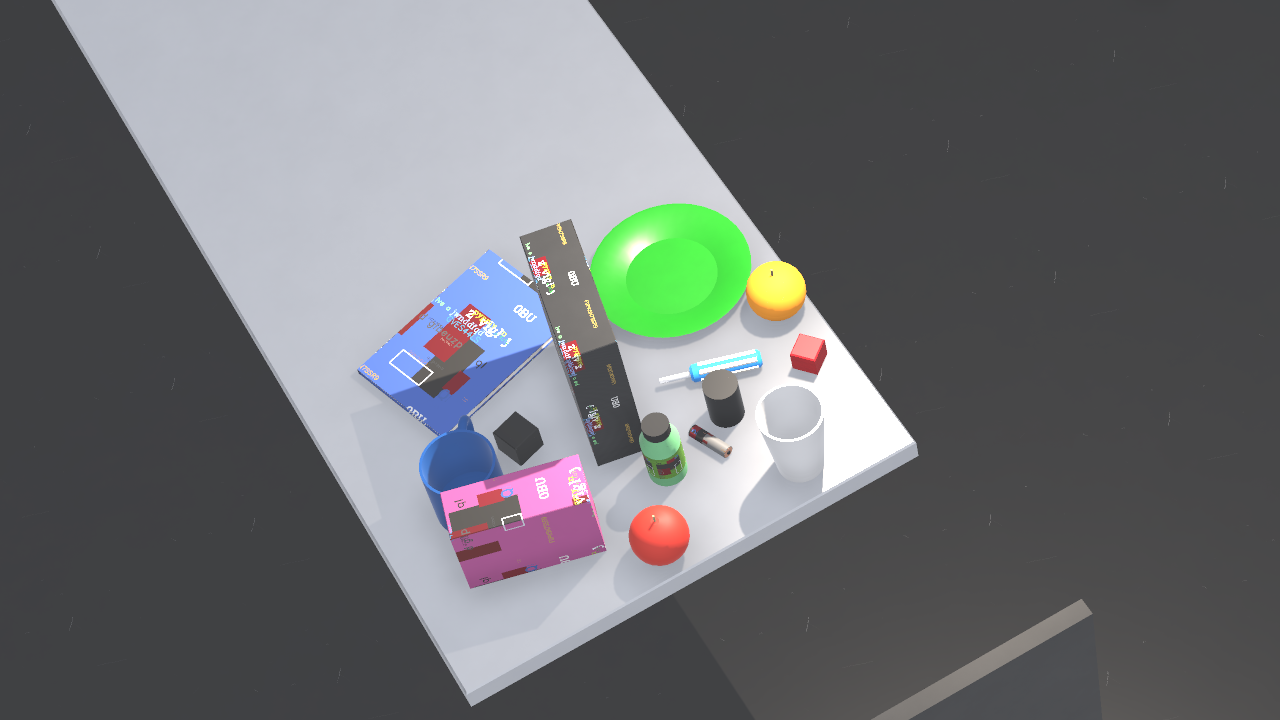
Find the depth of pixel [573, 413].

The depth at pixel [573, 413] is 351 centimetres.

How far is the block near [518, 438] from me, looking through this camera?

The image puts the block near [518, 438] at a depth of 346 centimetres.

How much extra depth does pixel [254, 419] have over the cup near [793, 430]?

From the viewpoint, pixel [254, 419] is farther than the cup near [793, 430] by approximately 126 centimetres.

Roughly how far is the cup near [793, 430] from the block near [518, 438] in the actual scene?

The vector from the cup near [793, 430] to the block near [518, 438] has a length of 30 centimetres.

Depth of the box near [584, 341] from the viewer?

The z-distance from the camera to the box near [584, 341] is 330 centimetres.

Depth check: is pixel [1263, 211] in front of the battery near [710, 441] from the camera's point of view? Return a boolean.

False

